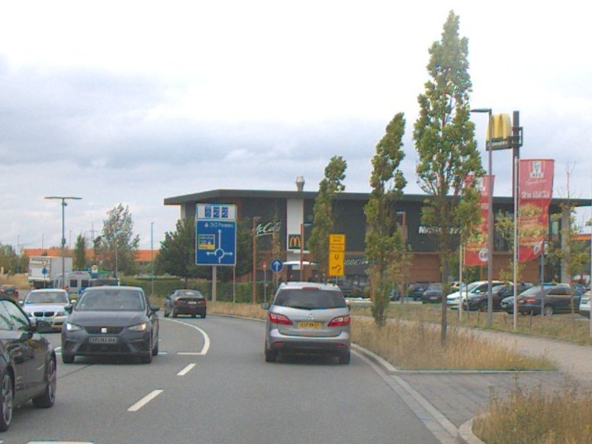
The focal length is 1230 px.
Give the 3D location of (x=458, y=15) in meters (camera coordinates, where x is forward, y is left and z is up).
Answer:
(27.18, -3.55, 4.28)

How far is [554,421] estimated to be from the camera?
1134cm

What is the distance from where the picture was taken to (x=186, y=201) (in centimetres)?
7441

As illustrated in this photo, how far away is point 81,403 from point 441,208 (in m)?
13.0

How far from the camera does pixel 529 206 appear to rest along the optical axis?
49806 mm

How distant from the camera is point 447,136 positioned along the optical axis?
2667 cm

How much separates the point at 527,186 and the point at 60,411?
3702 cm

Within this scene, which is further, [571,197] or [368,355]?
[571,197]

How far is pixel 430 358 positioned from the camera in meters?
24.4

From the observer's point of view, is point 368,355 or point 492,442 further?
point 368,355

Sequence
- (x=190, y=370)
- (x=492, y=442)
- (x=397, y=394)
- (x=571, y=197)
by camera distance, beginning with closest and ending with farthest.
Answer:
(x=492, y=442)
(x=397, y=394)
(x=190, y=370)
(x=571, y=197)

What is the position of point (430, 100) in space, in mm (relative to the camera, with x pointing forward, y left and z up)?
(27123, -2943, 2535)

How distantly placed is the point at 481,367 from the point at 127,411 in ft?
30.5

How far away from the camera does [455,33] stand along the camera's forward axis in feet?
89.2

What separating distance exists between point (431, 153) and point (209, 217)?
1909 inches

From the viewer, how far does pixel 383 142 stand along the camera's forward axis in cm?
3761

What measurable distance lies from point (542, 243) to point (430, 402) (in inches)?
1355

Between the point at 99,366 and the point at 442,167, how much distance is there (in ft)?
29.3

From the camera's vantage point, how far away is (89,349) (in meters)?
23.3

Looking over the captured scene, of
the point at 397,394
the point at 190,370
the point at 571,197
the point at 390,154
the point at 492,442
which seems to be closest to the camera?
the point at 492,442

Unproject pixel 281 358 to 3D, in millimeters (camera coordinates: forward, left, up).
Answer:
(26294, 306, -2788)

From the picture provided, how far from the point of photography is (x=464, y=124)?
26.8 metres
